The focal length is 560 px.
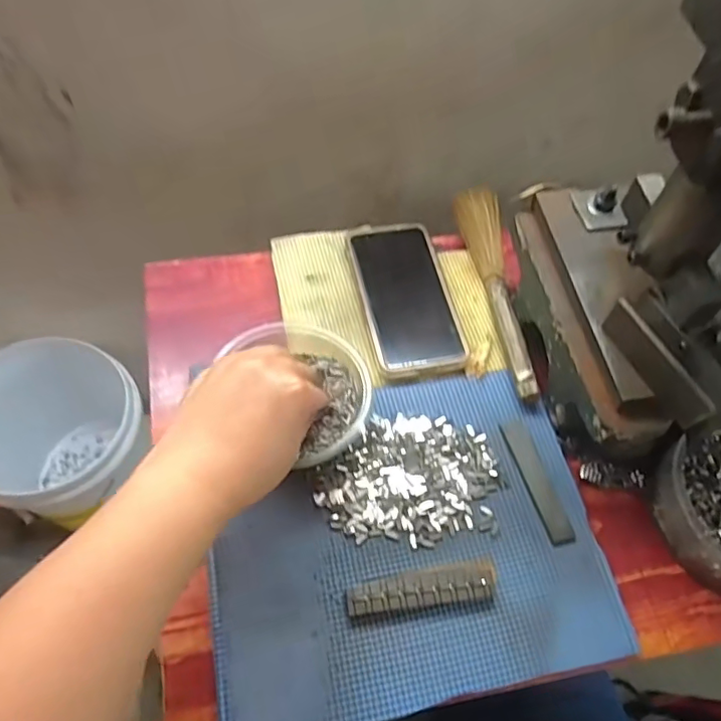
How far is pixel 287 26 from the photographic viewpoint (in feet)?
1.880

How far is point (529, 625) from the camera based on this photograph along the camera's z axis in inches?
13.90

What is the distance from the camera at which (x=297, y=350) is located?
0.442 metres

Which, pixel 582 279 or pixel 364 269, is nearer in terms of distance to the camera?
pixel 582 279

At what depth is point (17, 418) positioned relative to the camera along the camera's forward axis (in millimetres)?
1010

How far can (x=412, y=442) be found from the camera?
1.363 ft

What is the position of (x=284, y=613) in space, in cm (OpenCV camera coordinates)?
(-5.0, 17.0, 34.8)

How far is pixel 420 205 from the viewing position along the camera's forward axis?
0.716 meters

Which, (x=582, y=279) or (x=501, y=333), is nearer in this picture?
(x=582, y=279)

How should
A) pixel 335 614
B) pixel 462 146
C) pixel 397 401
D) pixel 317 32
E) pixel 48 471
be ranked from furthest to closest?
1. pixel 48 471
2. pixel 462 146
3. pixel 317 32
4. pixel 397 401
5. pixel 335 614

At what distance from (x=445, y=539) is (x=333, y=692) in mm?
126

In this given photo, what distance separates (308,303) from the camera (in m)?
0.499

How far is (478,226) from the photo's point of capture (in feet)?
1.778

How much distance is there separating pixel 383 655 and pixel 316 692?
49mm

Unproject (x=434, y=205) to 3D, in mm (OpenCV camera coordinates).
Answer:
(93, -177, 712)

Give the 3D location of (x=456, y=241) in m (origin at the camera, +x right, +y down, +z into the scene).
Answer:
(0.094, -0.107, 0.562)

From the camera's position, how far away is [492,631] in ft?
1.150

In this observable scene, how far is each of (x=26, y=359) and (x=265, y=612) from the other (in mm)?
831

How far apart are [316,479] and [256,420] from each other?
0.345 ft

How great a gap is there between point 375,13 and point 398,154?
0.138m

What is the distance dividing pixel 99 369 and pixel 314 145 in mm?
647

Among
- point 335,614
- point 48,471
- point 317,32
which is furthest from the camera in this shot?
point 48,471

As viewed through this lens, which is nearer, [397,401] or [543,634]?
[543,634]
